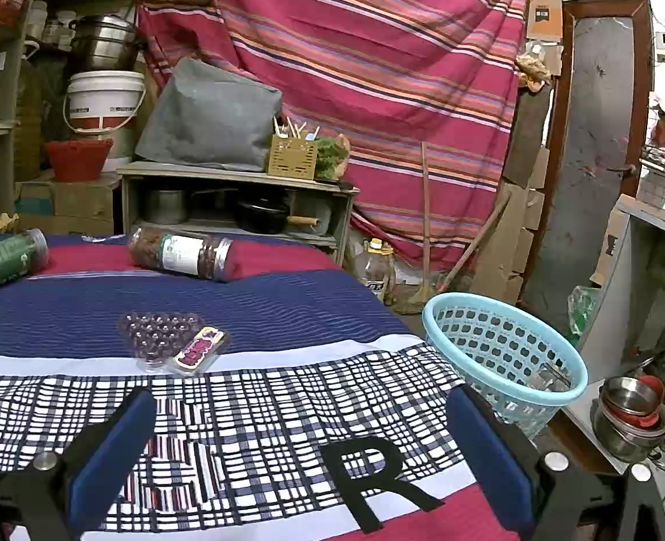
Operator: how far the surface at (452, 467) from the surface at (415, 202)
Give it in metres.
Robot: 1.56 m
Operator: Between the surface at (452, 467) and the surface at (493, 142), which is nearer the lens?
Robot: the surface at (452, 467)
Operator: Let me know the depth of the surface at (587, 136). Give it in metres.
Robot: 1.35 m
Operator: Report the point-to-point distance between the surface at (259, 445) and the surface at (581, 108). Give it in metres.
Robot: 2.01 m
Operator: Which is at less depth: the surface at (452, 88) or the surface at (259, 445)?
Robot: the surface at (259, 445)
